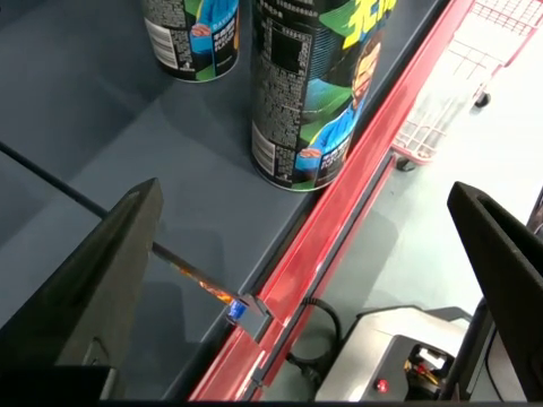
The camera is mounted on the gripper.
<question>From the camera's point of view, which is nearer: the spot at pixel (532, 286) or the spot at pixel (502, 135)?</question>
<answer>The spot at pixel (532, 286).</answer>
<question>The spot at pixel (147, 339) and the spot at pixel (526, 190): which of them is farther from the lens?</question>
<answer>The spot at pixel (526, 190).</answer>
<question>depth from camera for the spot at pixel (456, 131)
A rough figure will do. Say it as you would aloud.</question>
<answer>One hundred forty-six centimetres.</answer>
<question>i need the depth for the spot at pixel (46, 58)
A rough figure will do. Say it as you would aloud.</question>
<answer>Thirty-one centimetres.</answer>
